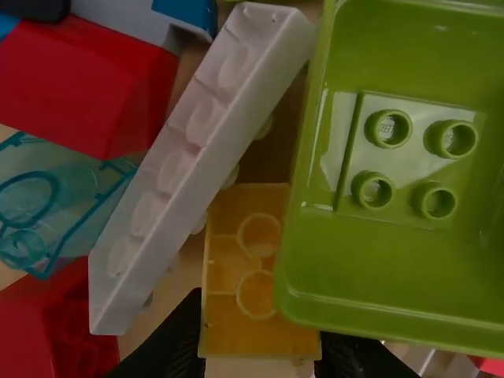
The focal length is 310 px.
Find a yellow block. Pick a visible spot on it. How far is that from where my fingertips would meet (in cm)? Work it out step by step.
Where the fingertips would meet: at (260, 303), depth ≈ 9.5 cm
Yellow block: at (245, 339), depth ≈ 8.0 cm
Forward = object depth - fingertip depth = 8.0 - 9.5 = -1.5 cm
Right of the fingertips ≈ -0.4 cm
Down from the fingertips ≈ 0.4 cm
Distance = sqrt(forward^2 + right^2 + down^2) = sqrt((-1.5)^2 + (-0.4)^2 + 0.4^2) = 1.6 cm
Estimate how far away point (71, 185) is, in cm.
8.4
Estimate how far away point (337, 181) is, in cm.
7.6
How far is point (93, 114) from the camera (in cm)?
7.1
